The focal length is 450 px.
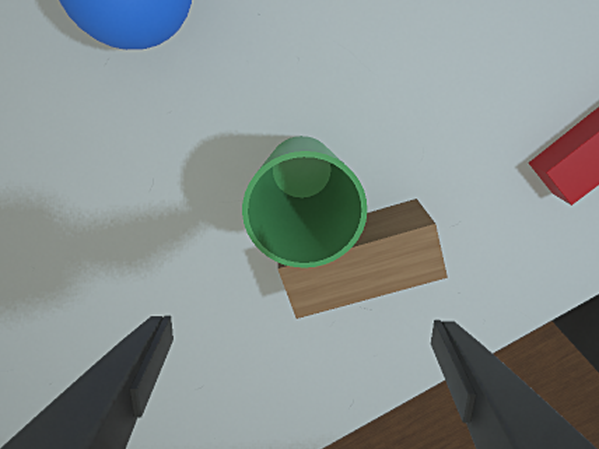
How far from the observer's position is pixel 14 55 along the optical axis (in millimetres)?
283

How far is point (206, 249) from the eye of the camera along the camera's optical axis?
0.338m

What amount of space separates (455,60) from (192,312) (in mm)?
263

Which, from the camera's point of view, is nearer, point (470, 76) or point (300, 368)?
point (470, 76)

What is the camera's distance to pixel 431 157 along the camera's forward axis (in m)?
0.313

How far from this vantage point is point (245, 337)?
36.9 centimetres

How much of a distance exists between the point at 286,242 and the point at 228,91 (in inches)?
4.28

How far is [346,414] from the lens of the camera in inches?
15.83

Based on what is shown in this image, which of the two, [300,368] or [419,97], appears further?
[300,368]

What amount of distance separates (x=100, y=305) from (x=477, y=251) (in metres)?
0.292

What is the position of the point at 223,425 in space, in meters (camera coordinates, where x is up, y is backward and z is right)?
(-0.177, -0.405, -0.067)

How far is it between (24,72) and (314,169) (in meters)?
0.197

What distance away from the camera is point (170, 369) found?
1.248 ft

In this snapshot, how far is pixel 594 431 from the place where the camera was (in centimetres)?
139.7

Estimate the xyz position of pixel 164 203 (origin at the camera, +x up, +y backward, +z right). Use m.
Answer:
(0.015, -0.323, -0.096)

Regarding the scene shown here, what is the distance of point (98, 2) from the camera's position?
0.695ft
